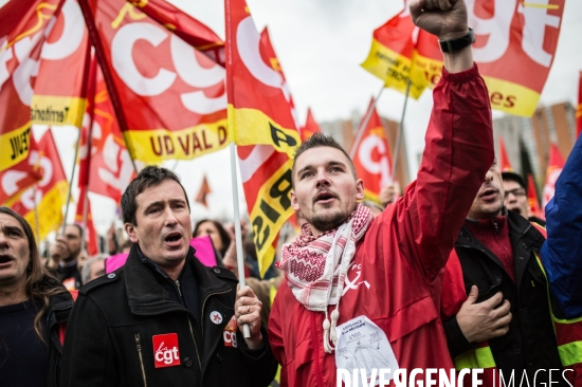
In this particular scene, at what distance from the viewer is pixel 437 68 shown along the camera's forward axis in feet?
16.4

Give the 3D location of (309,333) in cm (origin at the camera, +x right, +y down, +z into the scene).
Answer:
(8, 58, 212)

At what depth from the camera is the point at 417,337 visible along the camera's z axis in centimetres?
200

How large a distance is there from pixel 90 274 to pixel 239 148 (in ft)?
7.77

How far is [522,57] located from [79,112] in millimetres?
4243

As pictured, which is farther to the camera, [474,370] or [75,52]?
[75,52]

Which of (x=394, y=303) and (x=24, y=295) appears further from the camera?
(x=24, y=295)

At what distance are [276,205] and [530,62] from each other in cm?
287

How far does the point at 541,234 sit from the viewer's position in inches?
105

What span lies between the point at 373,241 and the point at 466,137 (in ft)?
1.99

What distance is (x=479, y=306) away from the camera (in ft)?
7.76

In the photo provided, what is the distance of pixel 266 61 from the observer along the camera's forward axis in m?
3.61

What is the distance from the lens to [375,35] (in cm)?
515

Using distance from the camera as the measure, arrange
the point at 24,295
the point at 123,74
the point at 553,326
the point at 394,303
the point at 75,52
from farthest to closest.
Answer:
the point at 75,52
the point at 123,74
the point at 24,295
the point at 553,326
the point at 394,303

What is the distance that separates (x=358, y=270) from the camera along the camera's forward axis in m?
2.14

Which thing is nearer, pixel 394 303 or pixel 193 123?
pixel 394 303

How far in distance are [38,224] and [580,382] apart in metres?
5.61

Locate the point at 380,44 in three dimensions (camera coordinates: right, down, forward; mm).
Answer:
(915, -1522, 5185)

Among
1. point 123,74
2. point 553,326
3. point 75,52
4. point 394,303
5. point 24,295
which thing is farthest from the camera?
point 75,52

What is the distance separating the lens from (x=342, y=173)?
2447 millimetres

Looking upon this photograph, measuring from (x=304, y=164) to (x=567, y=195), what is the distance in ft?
3.91

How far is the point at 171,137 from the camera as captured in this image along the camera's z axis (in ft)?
14.8

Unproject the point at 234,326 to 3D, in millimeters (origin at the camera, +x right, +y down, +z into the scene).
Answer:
(-294, 690, 2648)
